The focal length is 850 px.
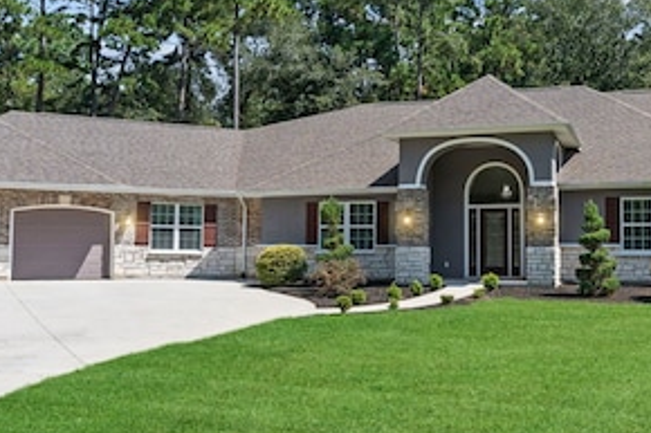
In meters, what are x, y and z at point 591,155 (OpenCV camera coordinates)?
(7.04, -1.61, 21.71)

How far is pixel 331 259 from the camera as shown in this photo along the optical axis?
65.0 ft

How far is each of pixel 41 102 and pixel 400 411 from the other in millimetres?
35891

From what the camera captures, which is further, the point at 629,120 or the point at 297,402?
the point at 629,120

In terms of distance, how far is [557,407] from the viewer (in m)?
7.54

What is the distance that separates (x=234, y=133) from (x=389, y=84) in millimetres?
11040

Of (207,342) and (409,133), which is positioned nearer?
(207,342)

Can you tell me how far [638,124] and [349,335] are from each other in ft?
45.8

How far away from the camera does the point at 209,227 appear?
25.3m

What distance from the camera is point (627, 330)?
12142 mm

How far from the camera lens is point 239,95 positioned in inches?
1589

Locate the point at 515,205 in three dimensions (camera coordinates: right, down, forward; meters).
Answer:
(5.09, -0.31, 22.20)

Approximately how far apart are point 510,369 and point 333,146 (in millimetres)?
17061

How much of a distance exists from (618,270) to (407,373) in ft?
42.1

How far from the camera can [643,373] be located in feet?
29.3

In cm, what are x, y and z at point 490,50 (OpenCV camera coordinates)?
(755, -759, 3778)

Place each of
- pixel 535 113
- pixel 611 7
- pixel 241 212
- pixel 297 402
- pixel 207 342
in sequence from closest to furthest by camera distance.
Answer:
1. pixel 297 402
2. pixel 207 342
3. pixel 535 113
4. pixel 241 212
5. pixel 611 7

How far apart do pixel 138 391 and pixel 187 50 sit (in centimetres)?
3244

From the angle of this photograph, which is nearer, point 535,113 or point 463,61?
point 535,113

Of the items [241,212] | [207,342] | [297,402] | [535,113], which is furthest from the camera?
[241,212]

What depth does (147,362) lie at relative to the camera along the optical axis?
1025cm

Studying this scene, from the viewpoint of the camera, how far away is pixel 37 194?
2401 cm

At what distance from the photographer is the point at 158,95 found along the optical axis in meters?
41.2
